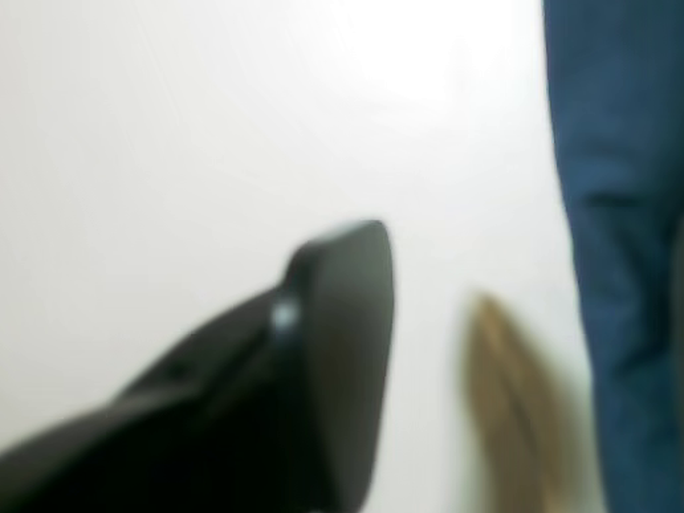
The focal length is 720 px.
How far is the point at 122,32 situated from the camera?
0.15 m

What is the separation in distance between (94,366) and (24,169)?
42mm

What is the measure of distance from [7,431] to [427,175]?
10.9 centimetres

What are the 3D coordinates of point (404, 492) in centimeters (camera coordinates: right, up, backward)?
(1.2, -4.4, -13.4)

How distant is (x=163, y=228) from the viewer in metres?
0.15

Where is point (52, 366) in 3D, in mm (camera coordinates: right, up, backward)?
(-57, -23, -169)

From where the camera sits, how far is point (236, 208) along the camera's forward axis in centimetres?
14.6

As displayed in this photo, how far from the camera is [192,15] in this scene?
148 mm

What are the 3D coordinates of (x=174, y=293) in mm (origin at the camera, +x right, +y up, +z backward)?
(-31, -8, -153)

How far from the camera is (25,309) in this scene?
0.17m

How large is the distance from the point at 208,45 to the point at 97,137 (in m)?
0.03

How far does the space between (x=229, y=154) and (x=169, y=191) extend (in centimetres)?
1.5

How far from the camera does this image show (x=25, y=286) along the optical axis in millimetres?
171

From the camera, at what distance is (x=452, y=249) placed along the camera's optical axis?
12.6 centimetres

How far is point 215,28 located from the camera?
146mm

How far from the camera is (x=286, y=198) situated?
0.14 metres
